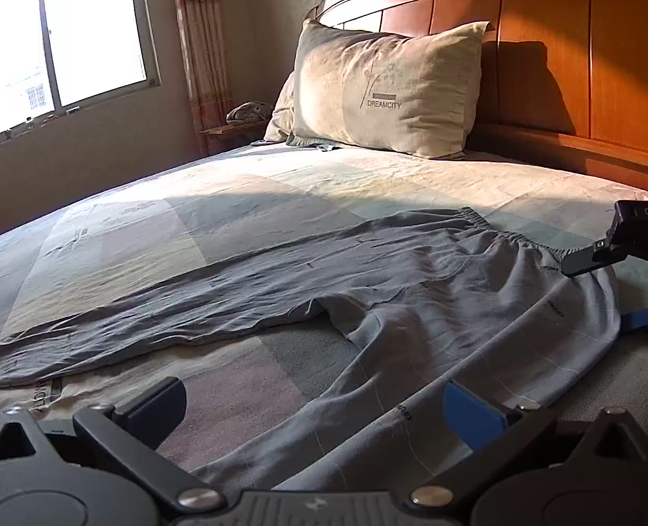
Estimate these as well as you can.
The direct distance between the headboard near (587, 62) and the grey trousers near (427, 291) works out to 0.7 m.
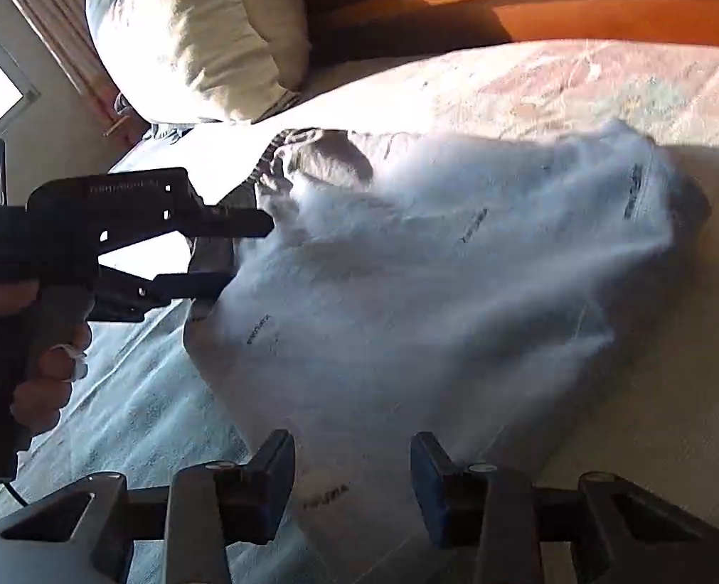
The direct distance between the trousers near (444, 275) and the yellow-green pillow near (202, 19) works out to 0.6 m.
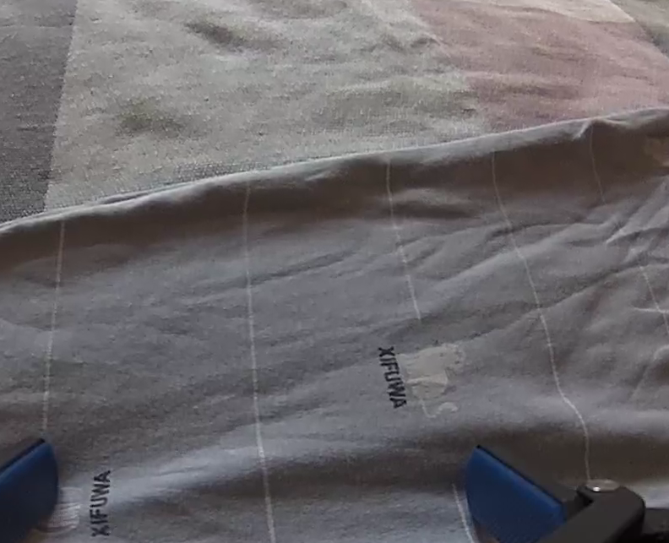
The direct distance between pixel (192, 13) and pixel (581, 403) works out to 0.2 m.
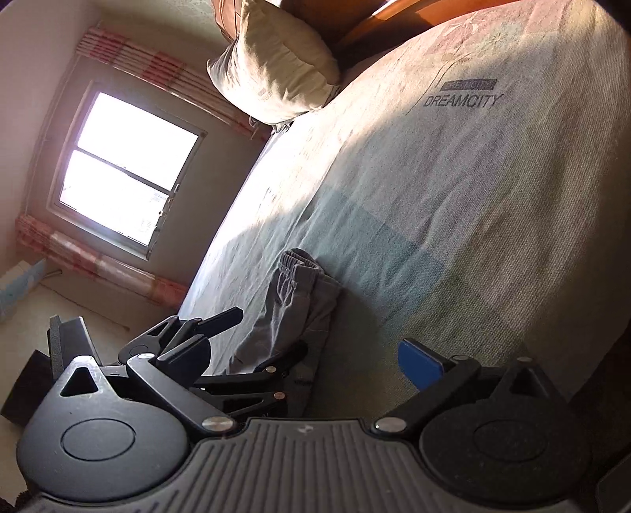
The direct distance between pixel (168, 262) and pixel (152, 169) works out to 0.9 m.
